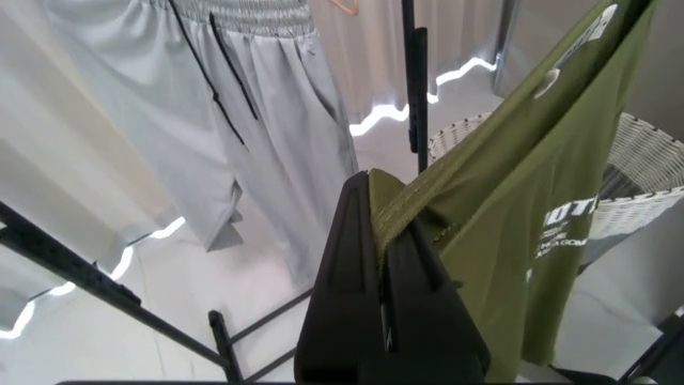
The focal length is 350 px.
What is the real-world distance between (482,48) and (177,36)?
1.585 m

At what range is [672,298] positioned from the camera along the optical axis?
90.4 cm

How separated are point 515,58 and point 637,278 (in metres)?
0.931

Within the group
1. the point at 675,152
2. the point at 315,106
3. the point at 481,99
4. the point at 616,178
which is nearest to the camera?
the point at 315,106

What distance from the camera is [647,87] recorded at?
1103mm

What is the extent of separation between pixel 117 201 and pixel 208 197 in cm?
70.0

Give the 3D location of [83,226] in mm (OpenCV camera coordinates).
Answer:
(-853, 106, 1167)

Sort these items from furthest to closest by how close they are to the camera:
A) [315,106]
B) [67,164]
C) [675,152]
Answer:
[67,164], [675,152], [315,106]

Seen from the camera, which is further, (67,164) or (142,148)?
(67,164)

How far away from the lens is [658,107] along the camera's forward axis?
1.101 metres

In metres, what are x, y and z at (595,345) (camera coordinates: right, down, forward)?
(0.659, 0.385, 0.872)

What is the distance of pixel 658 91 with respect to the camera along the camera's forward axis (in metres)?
1.082

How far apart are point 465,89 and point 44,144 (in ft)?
5.341

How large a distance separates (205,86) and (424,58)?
404mm

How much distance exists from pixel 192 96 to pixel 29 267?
110.9cm

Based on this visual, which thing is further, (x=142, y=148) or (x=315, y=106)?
(x=142, y=148)

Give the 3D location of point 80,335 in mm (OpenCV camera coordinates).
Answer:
(-840, 461, 1134)

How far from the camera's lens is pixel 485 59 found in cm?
165.8

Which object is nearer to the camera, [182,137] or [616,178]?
[182,137]

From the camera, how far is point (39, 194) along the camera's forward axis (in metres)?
1.039

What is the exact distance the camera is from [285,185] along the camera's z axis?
0.609 m

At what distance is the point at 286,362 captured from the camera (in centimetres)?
98.5

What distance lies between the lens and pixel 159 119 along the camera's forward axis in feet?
1.870
